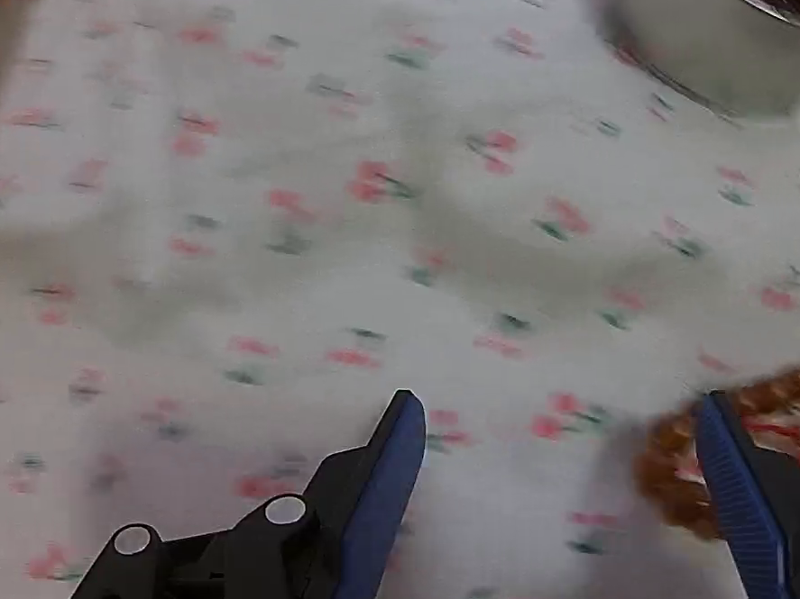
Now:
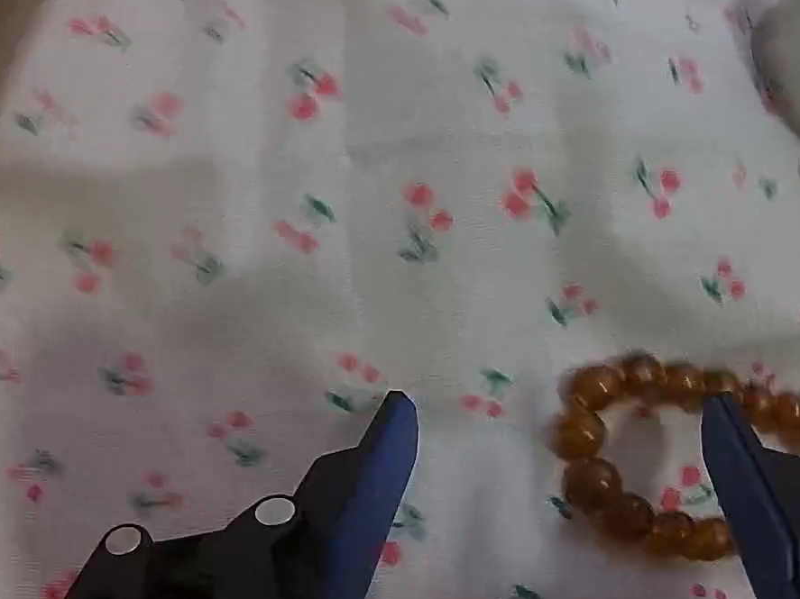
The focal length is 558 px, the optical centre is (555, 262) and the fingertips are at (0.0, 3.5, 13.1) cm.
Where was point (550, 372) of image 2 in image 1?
[413, 324]
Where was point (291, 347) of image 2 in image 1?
[198, 339]
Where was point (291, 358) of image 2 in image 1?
[200, 348]
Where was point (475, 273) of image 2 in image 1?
[335, 253]
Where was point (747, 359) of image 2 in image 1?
[610, 289]
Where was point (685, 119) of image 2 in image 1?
[522, 86]
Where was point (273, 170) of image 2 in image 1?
[173, 202]
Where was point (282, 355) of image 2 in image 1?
[193, 347]
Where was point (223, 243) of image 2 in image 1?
[141, 266]
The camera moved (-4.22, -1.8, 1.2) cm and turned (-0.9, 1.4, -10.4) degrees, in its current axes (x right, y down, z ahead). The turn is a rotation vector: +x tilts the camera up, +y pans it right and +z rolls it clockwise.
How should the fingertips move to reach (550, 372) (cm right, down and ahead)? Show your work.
In image 1: (413, 324)
Lens distortion: small
With the camera's turn undone = (413, 324) rotated by (0.9, -1.4, 10.4) degrees = (391, 288)
Parallax in x = 391 - 550 = -159 px
Pixels from centre = 391 - 555 = -164 px
Depth = (focal length * move right - pixels from centre * move ahead) / parallax = (558 * (-4.22) - (-164) * 1.2) / (-159) = (-2354.76 - (-196.8)) / (-159) = -2157.96 / (-159) = 13.6 cm
Right of the camera = (x - centre x) * depth / focal length = (550 - 555) * 13.6 / 558 = -0.1 cm
Down from the camera = (y - centre y) * depth / focal length = (372 - 262) * 13.6 / 558 = 2.7 cm
Offset = (right, down, depth) - fingertips = (-0.1, 2.7, 13.6) - (0.0, 3.5, 13.1) = (-0.1, -0.8, 0.5) cm
Between the fingers? maybe
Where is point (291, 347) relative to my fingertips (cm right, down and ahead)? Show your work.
In image 1: (198, 339)
Lens distortion: too large to triangulate
Depth ≈ 11.5 cm
Right of the camera ≈ -6.0 cm
Down from the camera ≈ 1.9 cm
Offset = (right, down, depth) - fingertips = (-6.0, 1.9, 11.5) - (0.0, 3.5, 13.1) = (-6.0, -1.6, -1.6) cm
Between the fingers? no
